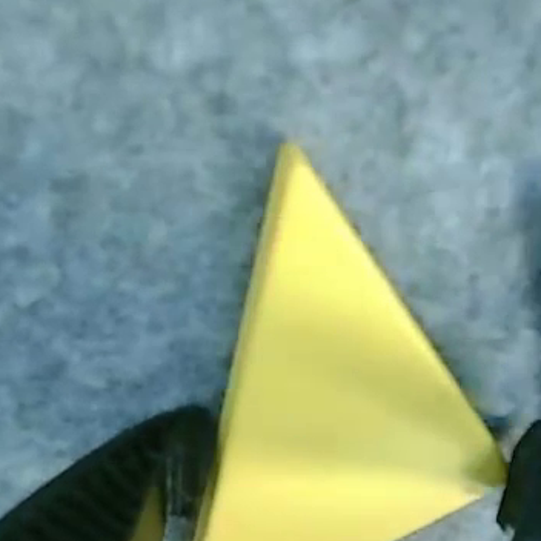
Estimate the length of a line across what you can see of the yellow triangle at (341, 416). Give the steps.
True size ≈ 4.5 cm
Edges: (225, 391), (500, 450)
Size in the image = √((500 − 225)² + (450 − 391)²) = 281 px
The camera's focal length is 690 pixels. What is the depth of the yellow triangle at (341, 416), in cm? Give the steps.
Depth = focal length × true size ÷ size in the image = 690 × 4.5 ÷ 281 = 11.0 cm
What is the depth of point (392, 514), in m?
0.115
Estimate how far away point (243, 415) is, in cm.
10.4
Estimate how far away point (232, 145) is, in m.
0.090
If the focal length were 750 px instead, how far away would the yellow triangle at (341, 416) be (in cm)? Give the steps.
Depth = focal length × true size ÷ size in the image = 750 × 4.5 ÷ 281 = 12.0 cm
